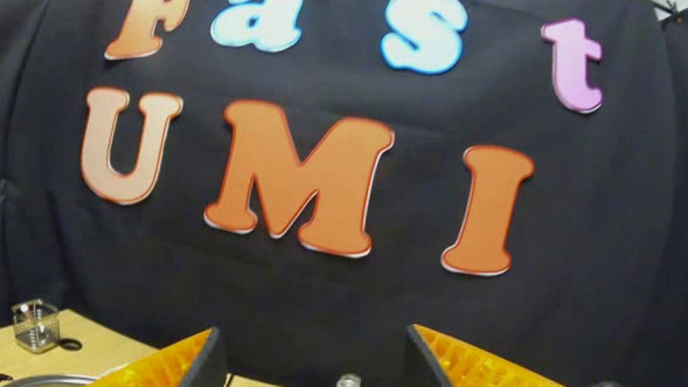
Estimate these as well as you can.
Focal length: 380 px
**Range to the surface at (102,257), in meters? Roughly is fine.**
0.81 meters

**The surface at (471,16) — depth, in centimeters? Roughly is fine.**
74 centimeters

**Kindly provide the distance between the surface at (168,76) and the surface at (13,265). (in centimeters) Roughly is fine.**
71 centimeters

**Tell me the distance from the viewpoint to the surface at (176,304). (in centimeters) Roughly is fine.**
78 centimeters

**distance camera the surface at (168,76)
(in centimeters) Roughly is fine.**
80 centimeters

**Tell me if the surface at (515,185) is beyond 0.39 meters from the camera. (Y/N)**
Y

